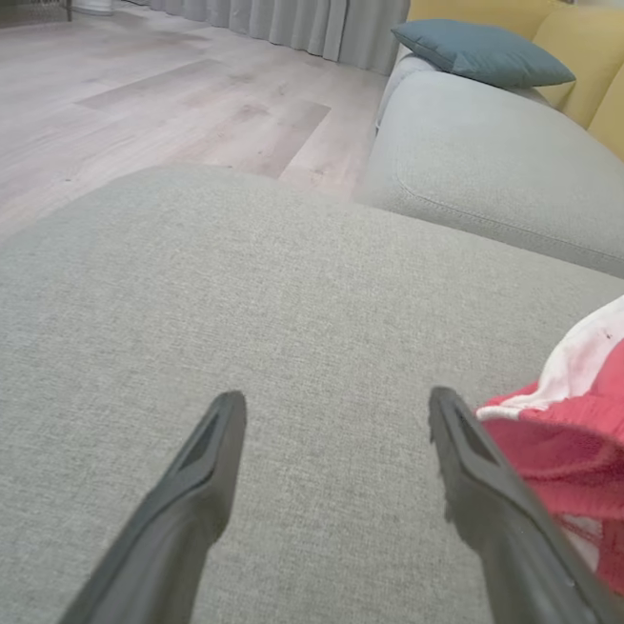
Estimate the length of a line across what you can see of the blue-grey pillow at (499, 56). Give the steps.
Real size ≈ 64.8 cm
Edges: (394, 27), (574, 78)
Size in the image = √((574 - 394)² + (78 - 27)²) = 187 px
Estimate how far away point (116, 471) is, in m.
0.181
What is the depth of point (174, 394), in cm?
21.2
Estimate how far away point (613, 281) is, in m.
0.420
